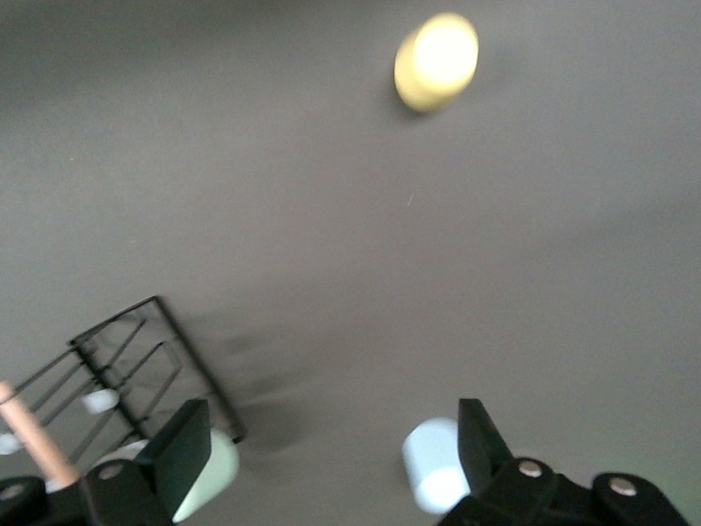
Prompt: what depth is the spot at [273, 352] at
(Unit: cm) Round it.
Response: 54 cm

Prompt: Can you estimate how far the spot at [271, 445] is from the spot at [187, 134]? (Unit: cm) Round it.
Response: 42 cm

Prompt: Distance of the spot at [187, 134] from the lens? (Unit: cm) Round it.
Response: 47 cm

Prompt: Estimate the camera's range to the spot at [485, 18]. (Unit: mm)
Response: 435 mm

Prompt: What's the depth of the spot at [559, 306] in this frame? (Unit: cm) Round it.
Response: 52 cm

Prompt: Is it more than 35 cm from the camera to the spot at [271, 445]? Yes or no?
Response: yes

